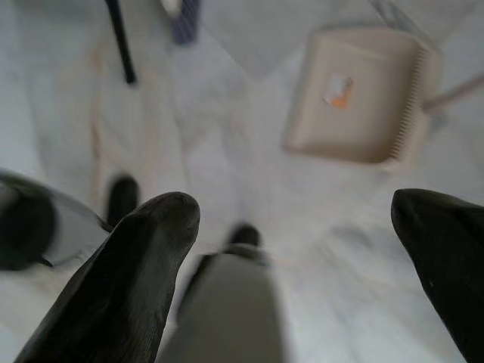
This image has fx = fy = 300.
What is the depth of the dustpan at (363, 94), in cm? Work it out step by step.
Real span ≈ 23.6 cm
Endpoints: (299, 78), (420, 110)
Span in the image = √((420 − 299)² + (110 − 78)²) = 125 px
Distance from the camera = focal length × real span / span in the image = 300 × 23.6 / 125 = 56.6 cm
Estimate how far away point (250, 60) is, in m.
0.639
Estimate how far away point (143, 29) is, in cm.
64.6
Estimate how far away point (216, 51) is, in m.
0.642
